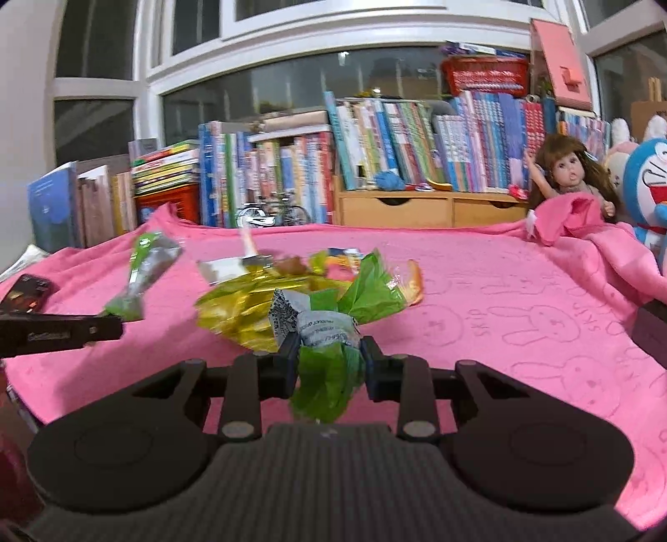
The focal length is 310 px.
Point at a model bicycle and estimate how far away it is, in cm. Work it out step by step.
Pixel: (279, 209)
Edges: (239, 211), (303, 207)
Size in pixels = sqrt((303 - 239)^2 + (211 - 207)^2) = 64 px
Actual size ≈ 16.4 cm
Distance = focal length * actual size / size in pixels = 310 * 16.4 / 64 = 79.4 cm
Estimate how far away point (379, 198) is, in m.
0.667
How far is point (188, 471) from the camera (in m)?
0.041
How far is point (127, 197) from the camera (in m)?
0.725
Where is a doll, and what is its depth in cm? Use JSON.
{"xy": [563, 159], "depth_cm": 42.7}
